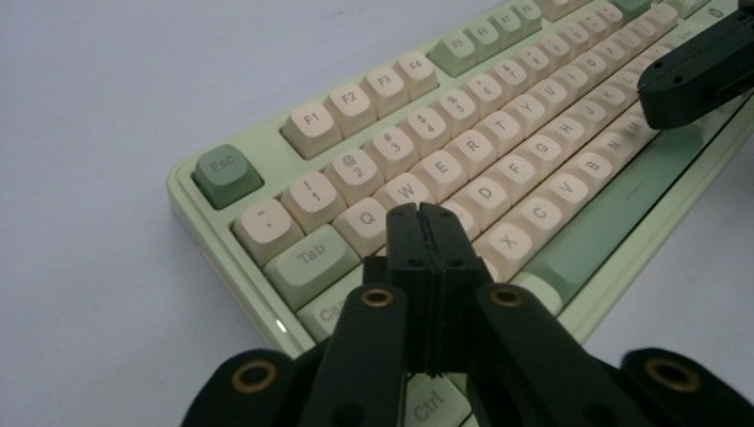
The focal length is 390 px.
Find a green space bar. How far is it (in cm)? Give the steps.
Location: (577, 251)
Edges: (597, 196), (630, 228)
Apparent size = sqrt((630 - 597)^2 + (228 - 196)^2) = 46 px
Actual size: about 1.7 cm
Distance = focal length * actual size / apparent size = 390 * 1.7 / 46 = 14.4 cm
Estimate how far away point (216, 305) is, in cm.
14.6
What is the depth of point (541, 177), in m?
0.158
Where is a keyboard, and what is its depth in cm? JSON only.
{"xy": [491, 127], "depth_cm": 16.4}
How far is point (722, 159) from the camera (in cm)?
17.8
